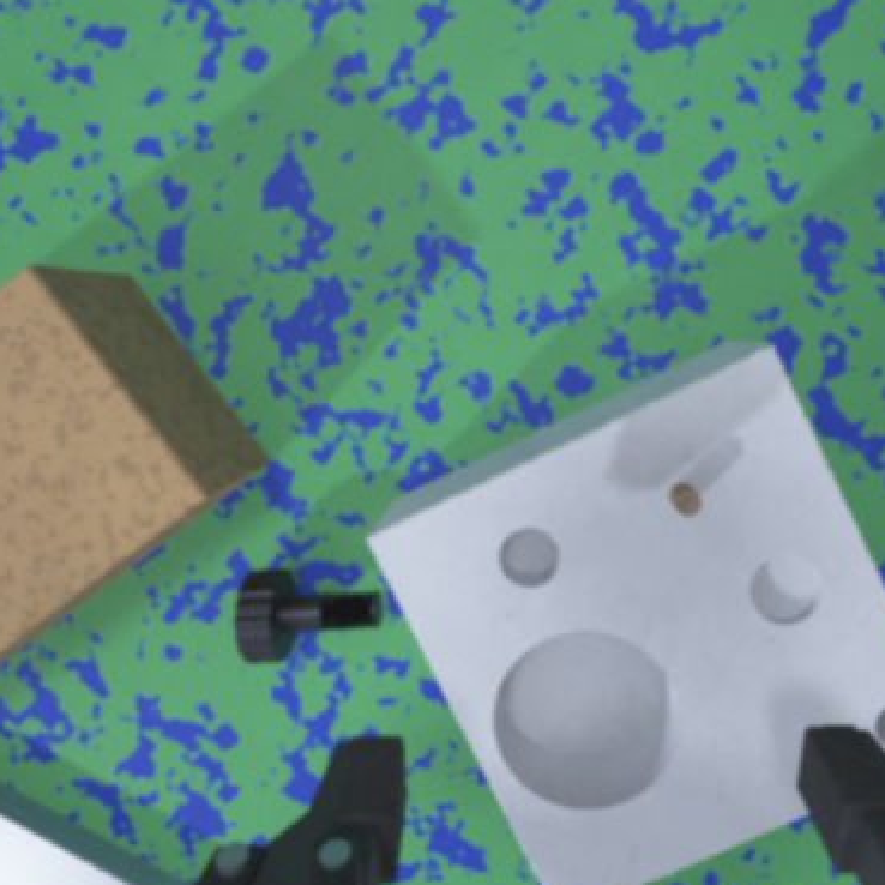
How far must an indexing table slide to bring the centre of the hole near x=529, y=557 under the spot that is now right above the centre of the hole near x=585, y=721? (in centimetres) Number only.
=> 4.0
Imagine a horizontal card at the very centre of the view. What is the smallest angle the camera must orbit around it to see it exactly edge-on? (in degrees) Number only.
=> 79
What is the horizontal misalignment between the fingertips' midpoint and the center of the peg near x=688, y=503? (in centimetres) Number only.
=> 4.6
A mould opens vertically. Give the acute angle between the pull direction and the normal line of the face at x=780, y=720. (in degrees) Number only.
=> 0
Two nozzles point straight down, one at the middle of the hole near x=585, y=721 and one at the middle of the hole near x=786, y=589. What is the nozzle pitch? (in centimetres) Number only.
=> 5.5
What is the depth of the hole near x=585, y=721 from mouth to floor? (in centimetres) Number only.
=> 2.2
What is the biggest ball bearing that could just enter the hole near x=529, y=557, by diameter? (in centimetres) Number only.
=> 1.4
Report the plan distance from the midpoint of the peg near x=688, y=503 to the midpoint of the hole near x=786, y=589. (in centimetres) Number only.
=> 3.2
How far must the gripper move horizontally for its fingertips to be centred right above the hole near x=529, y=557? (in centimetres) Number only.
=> 3.0
